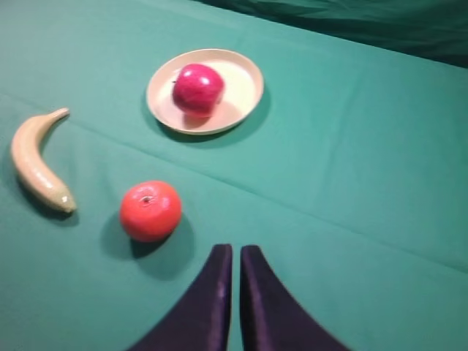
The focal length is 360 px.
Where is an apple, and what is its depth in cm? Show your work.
Location: (198, 88)
Endpoints: (185, 113), (209, 66)
Size in pixels = √((209 − 185)² + (113 − 66)²) = 53 px
Actual size ≈ 7.6 cm
Distance = focal length × actual size / size in pixels = 360 × 7.6 / 53 = 51.6 cm
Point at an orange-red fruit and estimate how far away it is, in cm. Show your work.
Location: (150, 210)
Endpoints: (120, 214), (181, 209)
Size in pixels = √((181 − 120)² + (214 − 209)²) = 61 px
Actual size ≈ 7.1 cm
Distance = focal length × actual size / size in pixels = 360 × 7.1 / 61 = 41.9 cm
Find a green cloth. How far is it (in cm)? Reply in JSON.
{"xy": [351, 161], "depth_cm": 50.7}
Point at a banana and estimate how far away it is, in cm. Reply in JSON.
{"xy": [36, 165], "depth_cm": 49.8}
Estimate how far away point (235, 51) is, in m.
0.652
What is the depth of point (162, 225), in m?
0.421
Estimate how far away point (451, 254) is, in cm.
42.8
